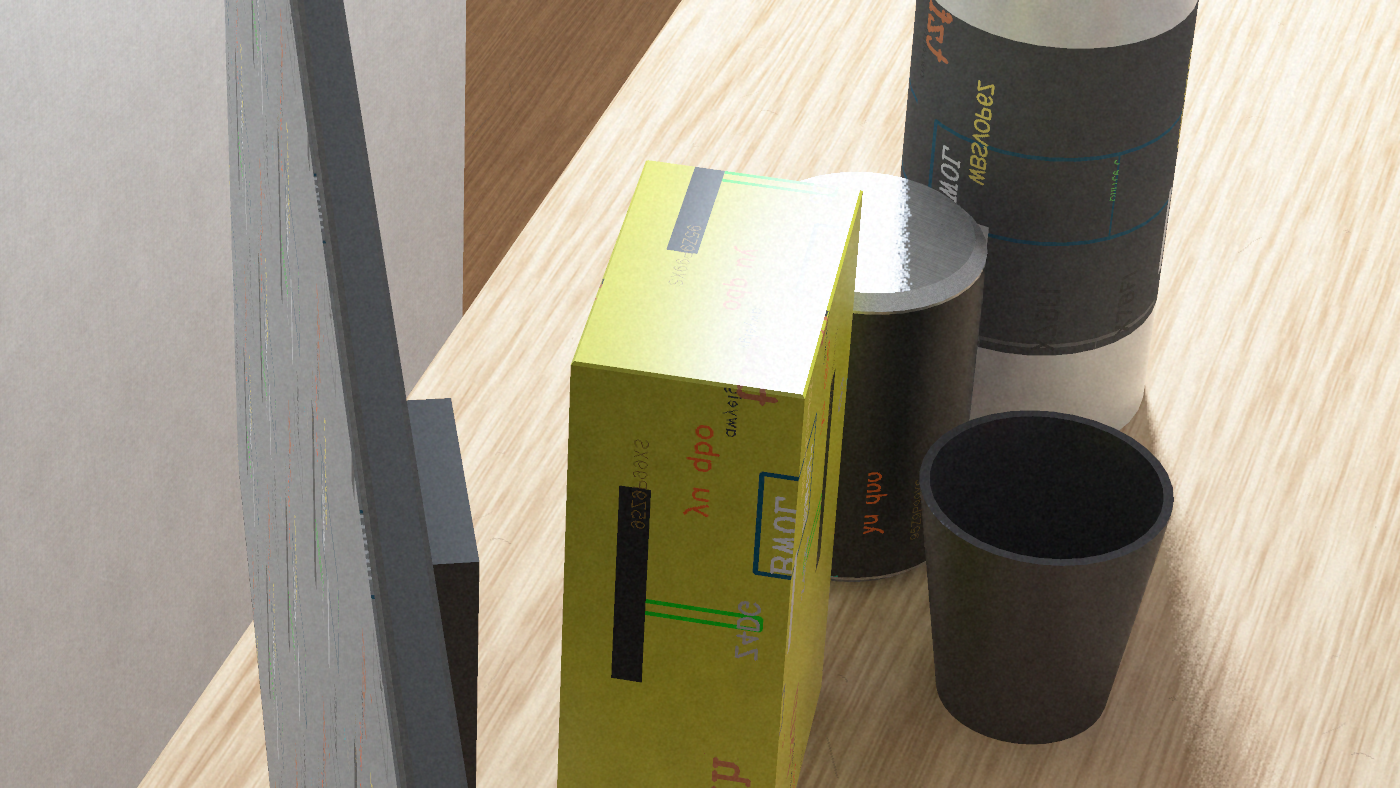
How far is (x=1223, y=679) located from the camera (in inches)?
46.64

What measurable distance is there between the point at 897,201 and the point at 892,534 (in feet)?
0.338

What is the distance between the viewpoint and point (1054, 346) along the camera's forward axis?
1.247 m

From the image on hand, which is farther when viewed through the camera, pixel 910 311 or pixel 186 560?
pixel 186 560

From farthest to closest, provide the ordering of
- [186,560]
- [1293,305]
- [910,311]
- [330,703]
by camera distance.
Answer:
1. [186,560]
2. [1293,305]
3. [910,311]
4. [330,703]

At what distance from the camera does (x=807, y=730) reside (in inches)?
45.08

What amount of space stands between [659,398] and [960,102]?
0.813ft

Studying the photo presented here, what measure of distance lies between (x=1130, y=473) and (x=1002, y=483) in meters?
0.040

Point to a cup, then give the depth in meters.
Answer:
(1029, 613), 1.116 meters

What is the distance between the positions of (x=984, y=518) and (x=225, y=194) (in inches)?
29.37

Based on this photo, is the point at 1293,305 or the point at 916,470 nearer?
the point at 916,470

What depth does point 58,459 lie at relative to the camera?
1716 millimetres

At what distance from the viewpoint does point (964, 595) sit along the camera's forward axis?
1124mm

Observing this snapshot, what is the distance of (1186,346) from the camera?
132.7 centimetres

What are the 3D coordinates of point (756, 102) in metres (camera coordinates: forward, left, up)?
(1.442, -0.021, 0.108)

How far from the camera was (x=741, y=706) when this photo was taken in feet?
3.447

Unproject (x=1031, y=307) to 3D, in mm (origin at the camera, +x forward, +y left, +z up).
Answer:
(1238, -106, 28)

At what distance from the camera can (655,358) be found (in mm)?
997
